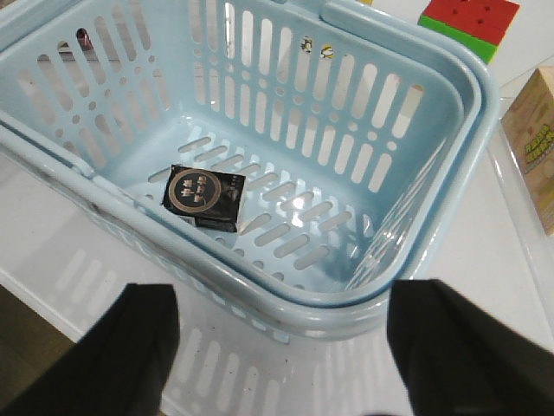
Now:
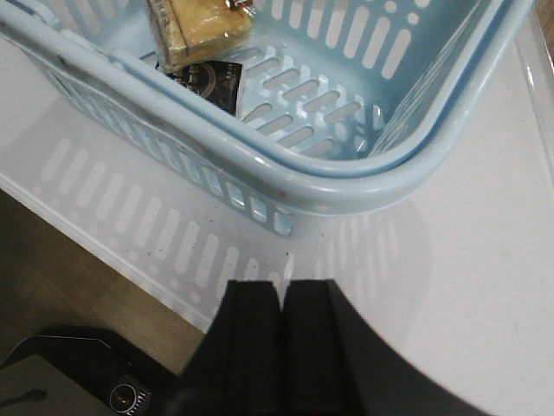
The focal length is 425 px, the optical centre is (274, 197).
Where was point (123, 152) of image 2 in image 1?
[133, 261]
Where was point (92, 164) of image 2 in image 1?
[104, 273]
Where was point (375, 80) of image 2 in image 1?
[363, 192]
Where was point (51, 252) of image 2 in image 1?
[48, 348]
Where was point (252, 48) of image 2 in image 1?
[253, 164]
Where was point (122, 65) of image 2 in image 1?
[144, 209]
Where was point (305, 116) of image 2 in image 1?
[301, 225]
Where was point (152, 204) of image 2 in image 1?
hidden
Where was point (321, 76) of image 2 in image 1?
[315, 188]
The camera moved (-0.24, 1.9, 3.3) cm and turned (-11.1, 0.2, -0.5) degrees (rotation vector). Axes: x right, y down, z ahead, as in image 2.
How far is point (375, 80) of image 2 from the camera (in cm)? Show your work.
Same point in image 1: (363, 192)
Lens distortion: small
With the camera's turn undone = (363, 192) rotated by (11.1, -0.2, 0.5) degrees = (364, 109)
Parallax in y = 109 - 80 = 29 px
Pixels from centre = 109 - 197 = -88 px
Depth = (focal length × move down - pixels from centre × move ahead) / parallax = (425 × 1.9 - (-88) × 3.3) / 29 = (807.5 - (-290.4)) / 29 = 1097.9 / 29 = 37.9 cm
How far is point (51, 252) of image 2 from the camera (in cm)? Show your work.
Same point in image 1: (48, 348)
Lens distortion: small
With the camera's turn undone = (48, 348) rotated by (11.1, -0.2, 0.5) degrees = (56, 259)
Parallax in y = 259 - 252 = 7 px, too small to triangulate
Depth ≈ 118.4 cm
